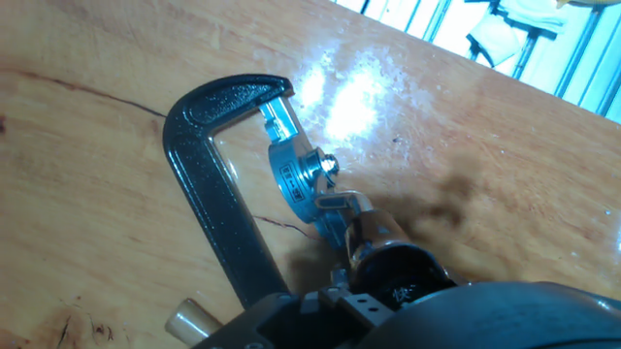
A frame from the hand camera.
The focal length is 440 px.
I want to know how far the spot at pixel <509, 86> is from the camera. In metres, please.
0.422m
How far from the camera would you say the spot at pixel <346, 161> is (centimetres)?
43.3cm
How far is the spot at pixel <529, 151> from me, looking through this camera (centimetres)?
42.4cm
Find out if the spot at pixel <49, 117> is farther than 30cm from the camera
yep
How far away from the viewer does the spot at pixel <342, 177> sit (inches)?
17.1in
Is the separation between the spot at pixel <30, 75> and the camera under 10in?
nope
